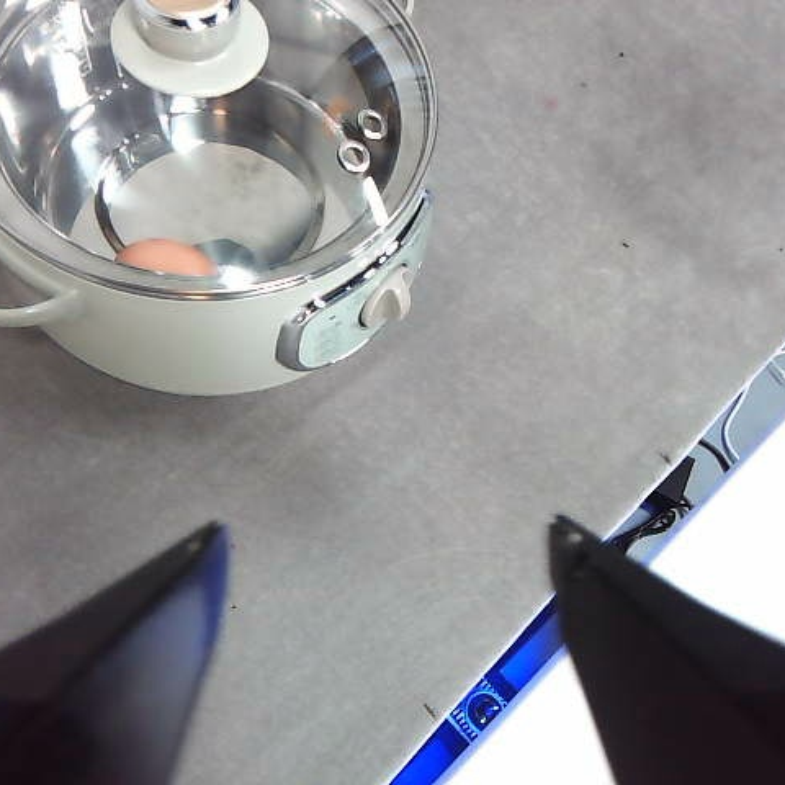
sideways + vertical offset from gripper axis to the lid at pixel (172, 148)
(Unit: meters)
It's 0.140 meters left and 0.052 meters up.
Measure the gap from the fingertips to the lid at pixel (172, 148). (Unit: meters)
The lid at pixel (172, 148) is 0.426 meters away.
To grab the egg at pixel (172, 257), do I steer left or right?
Left, that's it.
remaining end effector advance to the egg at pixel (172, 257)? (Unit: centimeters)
26.0 centimeters more.
